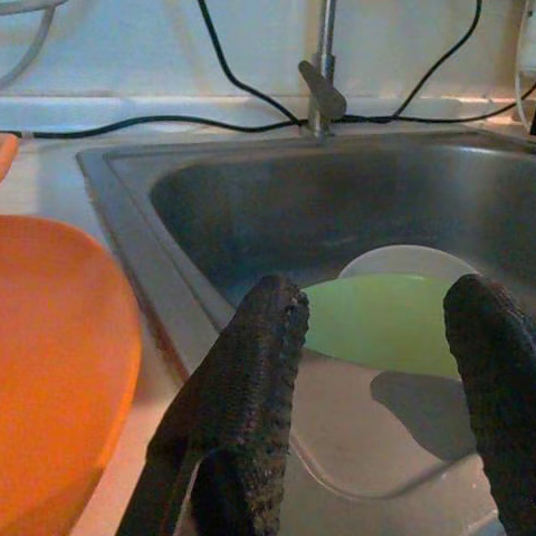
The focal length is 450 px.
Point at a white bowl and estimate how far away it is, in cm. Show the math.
Pixel: (392, 259)
Edges: (354, 260), (471, 266)
Apparent size = √((471 − 354)² + (266 − 260)²) = 117 px
Physical size ≈ 12.4 cm
Distance = focal length × physical size / apparent size = 450 × 12.4 / 117 = 47.7 cm
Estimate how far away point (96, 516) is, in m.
0.115
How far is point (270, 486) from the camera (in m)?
0.070
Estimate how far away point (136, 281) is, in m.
0.218
